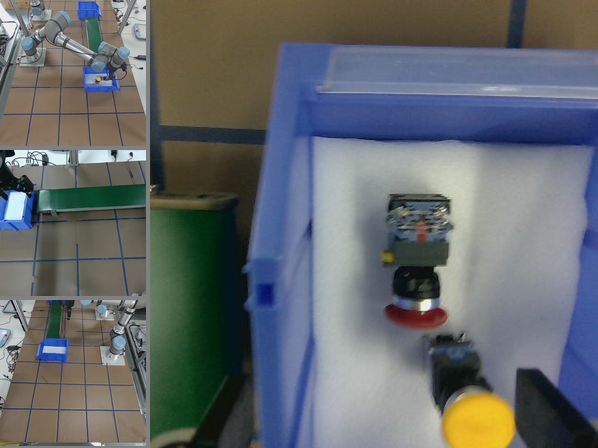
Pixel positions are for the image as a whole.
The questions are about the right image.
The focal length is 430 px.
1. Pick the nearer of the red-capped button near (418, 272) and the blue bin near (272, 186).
the blue bin
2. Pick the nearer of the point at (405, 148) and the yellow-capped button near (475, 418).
the yellow-capped button near (475, 418)
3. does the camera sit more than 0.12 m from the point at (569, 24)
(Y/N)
Y
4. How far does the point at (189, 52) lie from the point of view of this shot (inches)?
10.8 in
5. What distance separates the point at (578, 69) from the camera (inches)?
9.2 in
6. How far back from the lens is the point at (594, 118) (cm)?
24.1 cm
